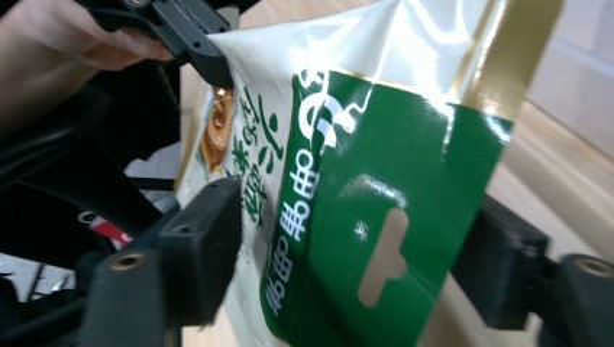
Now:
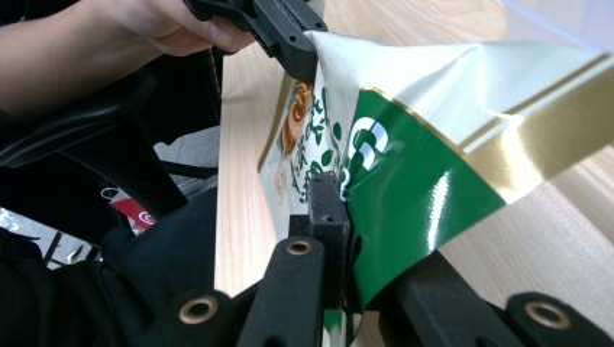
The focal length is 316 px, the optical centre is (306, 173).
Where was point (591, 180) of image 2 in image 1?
[530, 150]
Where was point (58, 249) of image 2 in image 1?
[44, 281]
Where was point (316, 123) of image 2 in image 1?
[250, 124]
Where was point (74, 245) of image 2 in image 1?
[59, 275]
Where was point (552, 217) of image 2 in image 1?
[497, 191]
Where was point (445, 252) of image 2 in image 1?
hidden
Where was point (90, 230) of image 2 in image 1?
[74, 257]
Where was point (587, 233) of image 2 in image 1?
[529, 202]
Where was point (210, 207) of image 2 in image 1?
hidden
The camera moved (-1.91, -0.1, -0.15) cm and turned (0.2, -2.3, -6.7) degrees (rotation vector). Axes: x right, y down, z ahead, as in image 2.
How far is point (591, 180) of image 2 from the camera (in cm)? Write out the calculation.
Same point in image 1: (530, 150)
Lens distortion: small
With the camera's turn undone = (530, 150) rotated by (-0.2, 2.3, 6.7) degrees = (551, 178)
Parallax in x = 551 − 591 = -40 px
Pixels from centre = 551 − 306 = 245 px
Depth = (focal length × move right − pixels from centre × move ahead) ÷ parallax = (316 × (-1.91) − 245 × (-0.15)) ÷ (-40) = (-603.56 − (-36.75)) ÷ (-40) = -566.81 ÷ (-40) = 14.2 cm
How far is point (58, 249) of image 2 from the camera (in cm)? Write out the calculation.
Same point in image 1: (44, 281)
Lens distortion: small
With the camera's turn undone = (44, 281) rotated by (-0.2, 2.3, 6.7) degrees = (54, 249)
Parallax in x = 54 − 58 = -4 px, too small to triangulate
Depth by eye ≈ 137.8 cm
